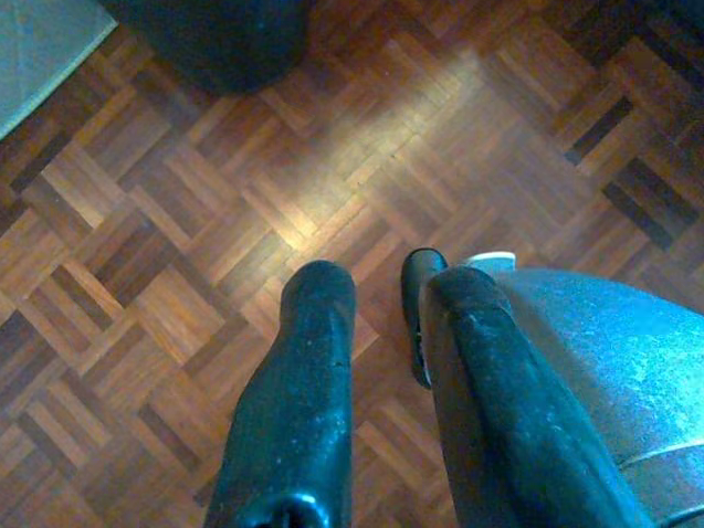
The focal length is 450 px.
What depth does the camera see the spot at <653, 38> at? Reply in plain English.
Somewhere near 0.643 meters.
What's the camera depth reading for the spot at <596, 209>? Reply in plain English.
It's roughly 0.640 meters from the lens.
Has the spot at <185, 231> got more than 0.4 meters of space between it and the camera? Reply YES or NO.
YES
